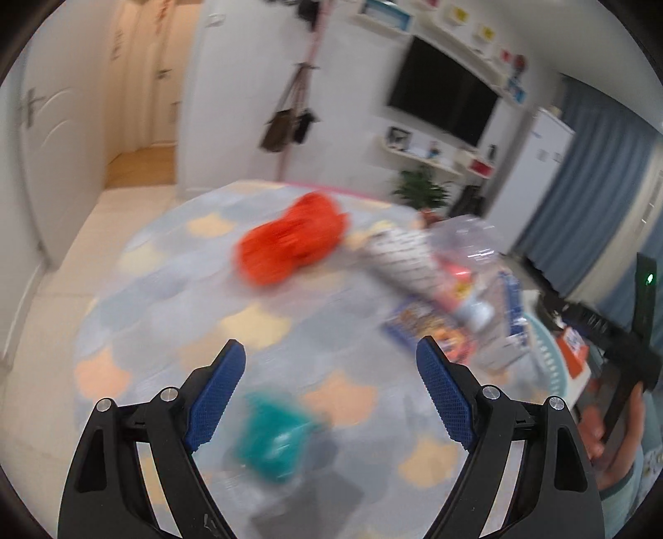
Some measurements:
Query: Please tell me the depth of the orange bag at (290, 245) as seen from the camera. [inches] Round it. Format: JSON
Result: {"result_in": 9}
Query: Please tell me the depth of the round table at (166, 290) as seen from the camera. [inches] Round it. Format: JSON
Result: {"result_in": 8}
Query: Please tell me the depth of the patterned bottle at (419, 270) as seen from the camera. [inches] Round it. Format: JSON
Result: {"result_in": 10}
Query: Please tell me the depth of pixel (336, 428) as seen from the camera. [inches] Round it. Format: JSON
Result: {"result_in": 7}
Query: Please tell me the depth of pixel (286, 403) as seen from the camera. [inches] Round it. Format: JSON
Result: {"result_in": 7}
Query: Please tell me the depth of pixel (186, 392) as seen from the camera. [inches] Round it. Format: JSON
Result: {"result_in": 3}
